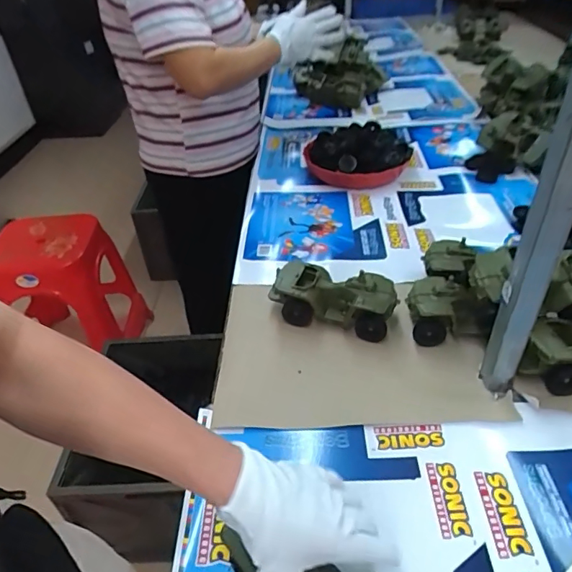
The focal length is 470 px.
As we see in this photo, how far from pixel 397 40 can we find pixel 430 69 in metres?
0.549

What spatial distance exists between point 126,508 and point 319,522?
736 mm

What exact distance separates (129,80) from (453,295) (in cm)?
78.5

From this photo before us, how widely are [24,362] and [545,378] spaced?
1.864ft

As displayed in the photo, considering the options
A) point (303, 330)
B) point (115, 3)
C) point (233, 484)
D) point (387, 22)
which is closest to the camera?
point (233, 484)

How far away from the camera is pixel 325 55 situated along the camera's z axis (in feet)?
3.429

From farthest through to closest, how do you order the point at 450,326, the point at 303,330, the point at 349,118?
1. the point at 349,118
2. the point at 303,330
3. the point at 450,326

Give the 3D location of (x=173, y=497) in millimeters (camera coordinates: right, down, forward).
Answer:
(-229, 432, 964)

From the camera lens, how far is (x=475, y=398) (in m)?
0.596

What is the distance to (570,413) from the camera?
0.568m

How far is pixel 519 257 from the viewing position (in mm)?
510

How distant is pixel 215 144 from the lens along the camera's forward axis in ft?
3.447

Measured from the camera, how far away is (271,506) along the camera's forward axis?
13.61 inches

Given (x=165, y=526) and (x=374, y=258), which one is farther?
(x=165, y=526)

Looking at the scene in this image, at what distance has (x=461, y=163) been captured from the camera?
3.652 ft

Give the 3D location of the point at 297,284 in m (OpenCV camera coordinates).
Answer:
(0.016, -0.002, 0.692)

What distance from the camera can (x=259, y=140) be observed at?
1144mm

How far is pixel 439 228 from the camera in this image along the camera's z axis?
872mm

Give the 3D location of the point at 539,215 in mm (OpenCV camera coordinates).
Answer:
(245, -69, 456)

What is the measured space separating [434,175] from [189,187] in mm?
544

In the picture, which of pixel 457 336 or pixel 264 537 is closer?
pixel 264 537

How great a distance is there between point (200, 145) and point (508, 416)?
0.808m

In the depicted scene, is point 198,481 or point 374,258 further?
point 374,258
